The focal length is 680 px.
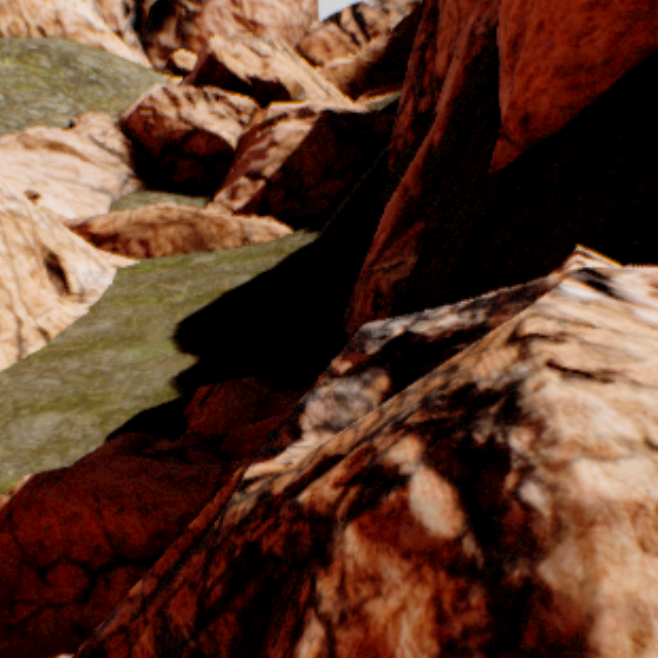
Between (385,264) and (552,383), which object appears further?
(385,264)

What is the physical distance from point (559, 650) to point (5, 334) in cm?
1625

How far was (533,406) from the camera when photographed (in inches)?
87.2

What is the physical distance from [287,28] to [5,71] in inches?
1724

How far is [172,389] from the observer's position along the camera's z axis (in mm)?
13503

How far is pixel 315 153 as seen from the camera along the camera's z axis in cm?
2757

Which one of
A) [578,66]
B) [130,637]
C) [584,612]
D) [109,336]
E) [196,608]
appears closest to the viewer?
[584,612]

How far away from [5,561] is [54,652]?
64.2 inches

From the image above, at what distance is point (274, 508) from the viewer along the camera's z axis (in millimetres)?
2786

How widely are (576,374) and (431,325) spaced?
1.95 meters

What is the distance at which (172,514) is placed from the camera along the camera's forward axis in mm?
7670

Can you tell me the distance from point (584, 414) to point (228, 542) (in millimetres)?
1652

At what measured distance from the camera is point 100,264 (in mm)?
21272

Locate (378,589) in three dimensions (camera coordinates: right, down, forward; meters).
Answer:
(0.16, 0.82, 2.03)

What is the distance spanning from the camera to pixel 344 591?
211cm

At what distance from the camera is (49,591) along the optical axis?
7863 mm

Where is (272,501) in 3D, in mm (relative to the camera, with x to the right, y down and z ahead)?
(-245, 758, 2836)

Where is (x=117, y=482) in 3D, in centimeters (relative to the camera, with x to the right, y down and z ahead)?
(-271, 199, 832)

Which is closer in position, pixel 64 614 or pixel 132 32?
pixel 64 614

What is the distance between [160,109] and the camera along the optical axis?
109 ft

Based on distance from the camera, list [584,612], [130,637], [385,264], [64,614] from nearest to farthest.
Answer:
[584,612]
[130,637]
[64,614]
[385,264]

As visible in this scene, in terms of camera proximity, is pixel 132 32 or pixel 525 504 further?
pixel 132 32

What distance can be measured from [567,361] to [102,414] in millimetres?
11833
